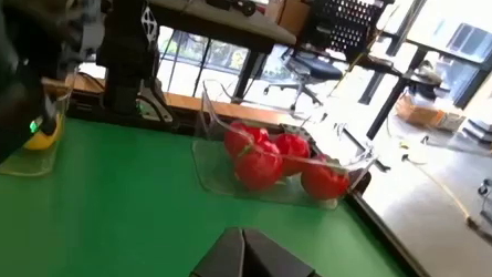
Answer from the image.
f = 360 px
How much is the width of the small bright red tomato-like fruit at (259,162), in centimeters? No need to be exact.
7 cm.
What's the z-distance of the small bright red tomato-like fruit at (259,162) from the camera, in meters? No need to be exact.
0.49 m.
